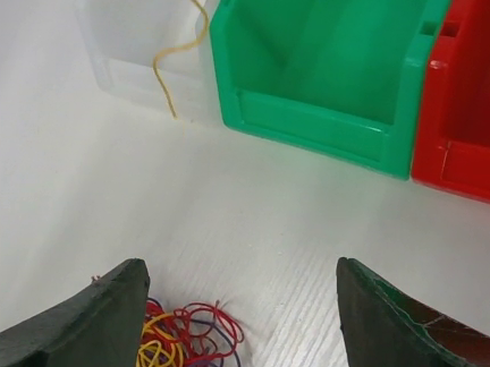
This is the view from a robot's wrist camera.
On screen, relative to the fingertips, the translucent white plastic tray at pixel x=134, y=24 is higher.
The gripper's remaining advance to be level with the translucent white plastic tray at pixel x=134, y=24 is 260 millimetres.
